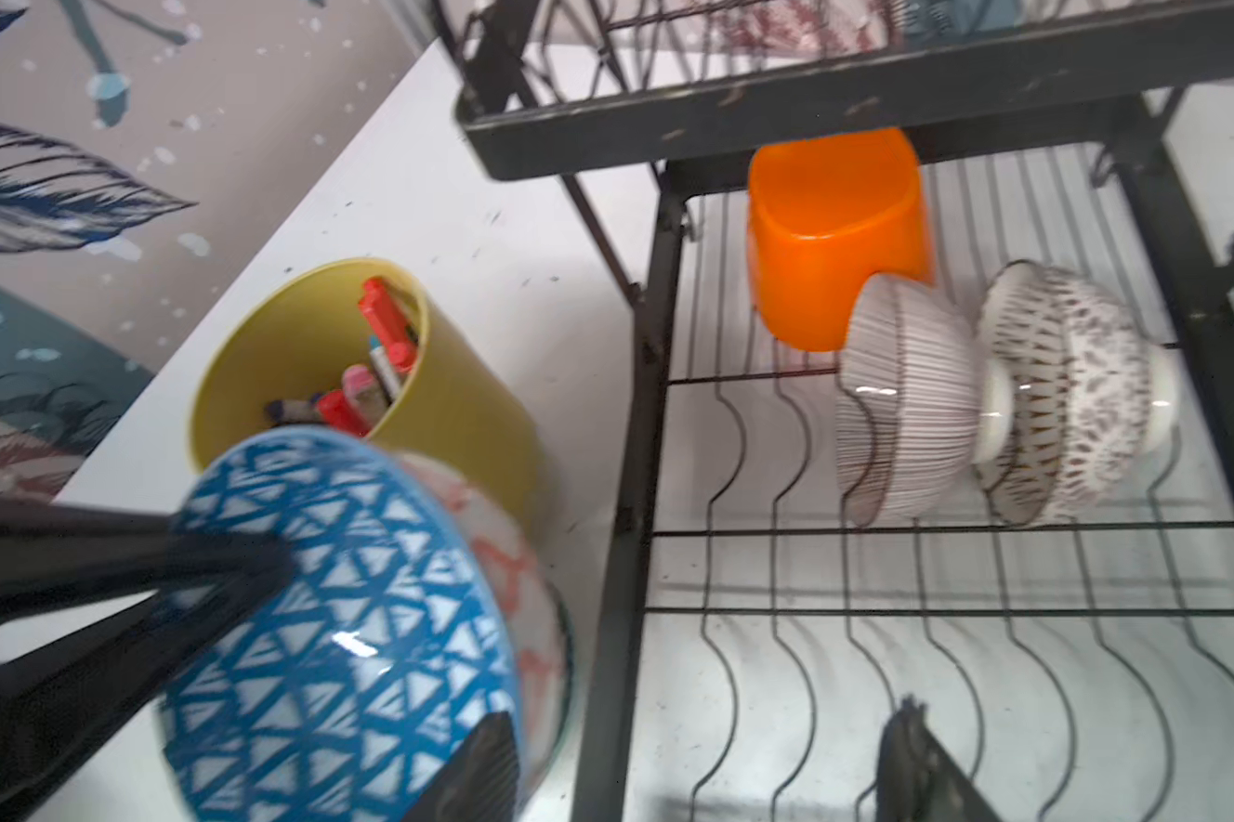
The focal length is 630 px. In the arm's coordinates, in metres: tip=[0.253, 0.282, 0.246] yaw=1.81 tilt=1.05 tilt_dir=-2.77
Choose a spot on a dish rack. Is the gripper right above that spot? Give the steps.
Dish rack: pixel (1138, 658)
Where the gripper would land: (805, 789)
Gap right in the picture ~ 0.151 m
Gap up in the picture ~ 0.044 m
Picture right, in the arm's axes = (cos(yaw), sin(yaw)) = (cos(1.81), sin(1.81)) = (-0.237, 0.972)
Picture up, in the arm's axes = (-sin(yaw), cos(yaw)) = (-0.972, -0.237)
Move = gap right * picture right + gap up * picture up = 0.151 * (-0.237, 0.972) + 0.044 * (-0.972, -0.237) = (-0.079, 0.136) m
Goal = tip + move = (0.253, 0.282) + (-0.079, 0.136) = (0.174, 0.418) m
Length of the move = sqrt((-0.079)**2 + 0.136**2) = 0.157 m
Lined up (within 0.02 m)? 0.157 >= 0.02, so no
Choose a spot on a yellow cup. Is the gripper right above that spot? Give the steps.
Yellow cup: pixel (456, 418)
Where the gripper would land: (805, 789)
Gap right in the picture ~ -0.134 m
Gap up in the picture ~ 0.134 m
Picture right, in the arm's axes = (cos(yaw), sin(yaw)) = (cos(1.81), sin(1.81)) = (-0.237, 0.972)
Picture up, in the arm's axes = (-sin(yaw), cos(yaw)) = (-0.972, -0.237)
Move = gap right * picture right + gap up * picture up = -0.134 * (-0.237, 0.972) + 0.134 * (-0.972, -0.237) = (-0.098, -0.162) m
Goal = tip + move = (0.253, 0.282) + (-0.098, -0.162) = (0.155, 0.120) m
Length of the move = sqrt((-0.098)**2 + (-0.162)**2) = 0.189 m
Lined up (within 0.02 m)? 0.189 >= 0.02, so no
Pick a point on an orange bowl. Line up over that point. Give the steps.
Orange bowl: pixel (846, 236)
Where the gripper would land: (805, 789)
Gap right in the picture ~ 0.049 m
Gap up in the picture ~ 0.215 m
Picture right, in the arm's axes = (cos(yaw), sin(yaw)) = (cos(1.81), sin(1.81)) = (-0.237, 0.972)
Picture up, in the arm's axes = (-sin(yaw), cos(yaw)) = (-0.972, -0.237)
Move = gap right * picture right + gap up * picture up = 0.049 * (-0.237, 0.972) + 0.215 * (-0.972, -0.237) = (-0.221, -0.003) m
Goal = tip + move = (0.253, 0.282) + (-0.221, -0.003) = (0.032, 0.279) m
Length of the move = sqrt((-0.221)**2 + (-0.003)**2) = 0.221 m
Lined up before moving (within 0.02 m)? 0.221 >= 0.02, so no
